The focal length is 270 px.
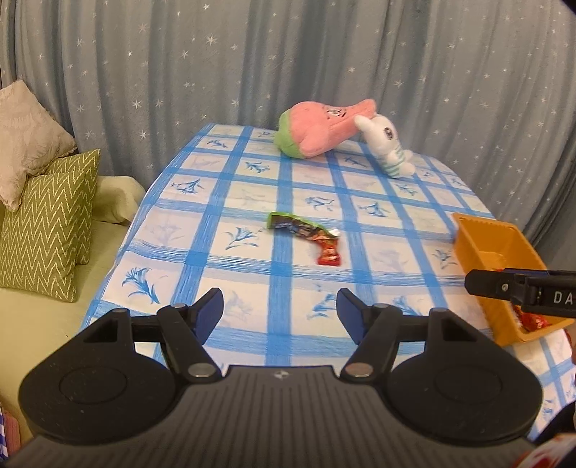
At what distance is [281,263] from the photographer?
361 millimetres

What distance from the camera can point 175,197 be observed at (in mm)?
440

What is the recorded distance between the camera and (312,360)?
258 millimetres

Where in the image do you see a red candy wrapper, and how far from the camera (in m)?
(328, 252), 0.370 m

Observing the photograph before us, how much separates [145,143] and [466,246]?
3.113 ft

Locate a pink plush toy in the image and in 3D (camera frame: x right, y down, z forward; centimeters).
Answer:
[320,131], at (8.5, -20.4, 54.3)

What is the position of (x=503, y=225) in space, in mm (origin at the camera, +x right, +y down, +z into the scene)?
(455, -4, 411)

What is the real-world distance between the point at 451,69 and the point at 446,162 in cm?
36.3

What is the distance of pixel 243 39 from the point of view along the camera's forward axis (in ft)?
2.033

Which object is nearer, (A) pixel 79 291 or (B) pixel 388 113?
(A) pixel 79 291

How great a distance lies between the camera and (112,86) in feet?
2.300

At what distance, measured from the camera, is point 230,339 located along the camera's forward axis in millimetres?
266

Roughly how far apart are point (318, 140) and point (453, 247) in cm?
34.7

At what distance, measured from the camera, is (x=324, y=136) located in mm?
544

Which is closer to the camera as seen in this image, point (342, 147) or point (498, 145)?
point (342, 147)

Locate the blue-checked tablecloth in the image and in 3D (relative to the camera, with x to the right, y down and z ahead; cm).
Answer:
[248, 202], at (-5.5, -4.4, 45.6)

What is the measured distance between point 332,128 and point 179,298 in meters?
0.468

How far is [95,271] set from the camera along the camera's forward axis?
2.192ft

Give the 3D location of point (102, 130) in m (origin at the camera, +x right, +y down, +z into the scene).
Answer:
(-0.672, -0.365, 0.800)

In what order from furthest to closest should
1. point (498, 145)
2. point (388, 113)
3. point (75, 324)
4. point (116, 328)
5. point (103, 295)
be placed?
1. point (498, 145)
2. point (388, 113)
3. point (75, 324)
4. point (103, 295)
5. point (116, 328)
